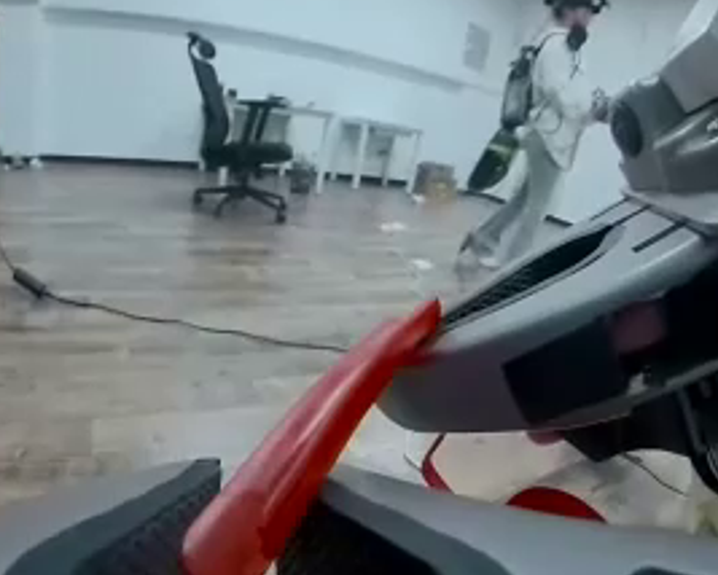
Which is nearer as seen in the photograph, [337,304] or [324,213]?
[337,304]

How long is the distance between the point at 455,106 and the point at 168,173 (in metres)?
3.77

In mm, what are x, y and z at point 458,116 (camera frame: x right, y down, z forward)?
(1381, -2204, 5304)

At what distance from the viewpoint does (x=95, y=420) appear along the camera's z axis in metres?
0.71

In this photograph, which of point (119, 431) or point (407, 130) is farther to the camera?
point (407, 130)

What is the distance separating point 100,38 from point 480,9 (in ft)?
14.87

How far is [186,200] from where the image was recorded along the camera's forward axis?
2581 millimetres

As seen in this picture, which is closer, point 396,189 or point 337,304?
point 337,304

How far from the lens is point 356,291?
1731 mm

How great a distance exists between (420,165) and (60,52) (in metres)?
4.23

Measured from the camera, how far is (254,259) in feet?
5.94

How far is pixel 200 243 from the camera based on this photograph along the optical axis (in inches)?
72.64

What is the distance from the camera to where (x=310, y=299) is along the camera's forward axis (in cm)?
154.2

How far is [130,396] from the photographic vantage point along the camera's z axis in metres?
0.81

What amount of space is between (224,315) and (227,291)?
188mm

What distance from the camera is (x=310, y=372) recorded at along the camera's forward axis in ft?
3.63

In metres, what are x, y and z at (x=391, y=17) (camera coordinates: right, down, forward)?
(0.511, -3.015, 4.211)

